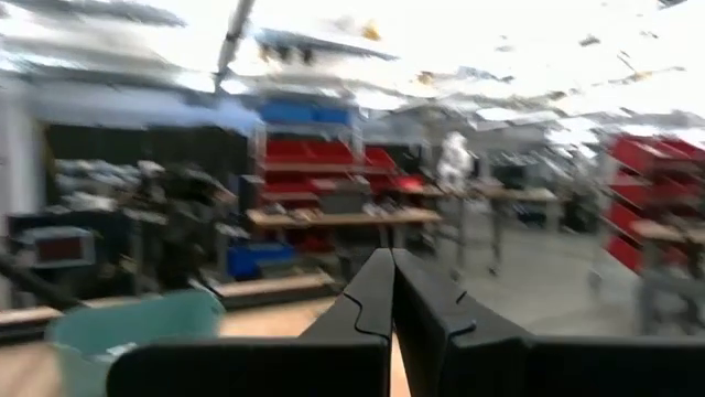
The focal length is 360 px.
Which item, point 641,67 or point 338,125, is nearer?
point 338,125

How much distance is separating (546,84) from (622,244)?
2.599m

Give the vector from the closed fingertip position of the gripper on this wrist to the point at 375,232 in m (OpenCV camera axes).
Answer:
(0.188, 0.294, 3.483)

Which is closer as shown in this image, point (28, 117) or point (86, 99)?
point (28, 117)

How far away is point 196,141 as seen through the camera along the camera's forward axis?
147.09 inches

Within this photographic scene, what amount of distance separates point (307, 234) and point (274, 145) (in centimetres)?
97.2

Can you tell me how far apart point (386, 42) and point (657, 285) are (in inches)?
136.96

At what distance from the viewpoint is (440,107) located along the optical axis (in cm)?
535.3

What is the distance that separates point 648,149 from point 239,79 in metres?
4.377

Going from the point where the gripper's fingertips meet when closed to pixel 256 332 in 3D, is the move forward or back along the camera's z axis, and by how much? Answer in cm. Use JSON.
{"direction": "forward", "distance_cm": 53.1}

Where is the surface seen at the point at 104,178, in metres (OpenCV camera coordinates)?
(-1.900, -0.174, 2.665)

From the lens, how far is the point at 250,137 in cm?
397.0

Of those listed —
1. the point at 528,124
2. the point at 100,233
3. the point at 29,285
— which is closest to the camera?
the point at 29,285

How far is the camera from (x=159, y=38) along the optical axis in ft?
12.098

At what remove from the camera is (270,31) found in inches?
149.05

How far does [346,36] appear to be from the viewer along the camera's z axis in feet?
13.301

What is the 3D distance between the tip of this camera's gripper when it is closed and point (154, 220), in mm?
505

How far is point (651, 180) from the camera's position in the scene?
322.0 cm

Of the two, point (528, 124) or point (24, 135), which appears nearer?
point (24, 135)

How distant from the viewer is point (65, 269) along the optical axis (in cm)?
246.9

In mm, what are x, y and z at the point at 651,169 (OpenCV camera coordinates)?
(2703, -290, 3211)

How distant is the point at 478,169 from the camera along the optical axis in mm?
5299

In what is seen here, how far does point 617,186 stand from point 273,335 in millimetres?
3899

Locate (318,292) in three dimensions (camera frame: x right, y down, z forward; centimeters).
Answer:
(-8.5, 21.4, 83.2)

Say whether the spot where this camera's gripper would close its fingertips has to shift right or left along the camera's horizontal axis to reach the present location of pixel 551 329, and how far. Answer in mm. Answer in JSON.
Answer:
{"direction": "right", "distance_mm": 1496}

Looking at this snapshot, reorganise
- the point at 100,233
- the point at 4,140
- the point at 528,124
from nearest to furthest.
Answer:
the point at 100,233 → the point at 4,140 → the point at 528,124

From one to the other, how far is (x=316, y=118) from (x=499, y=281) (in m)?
2.668
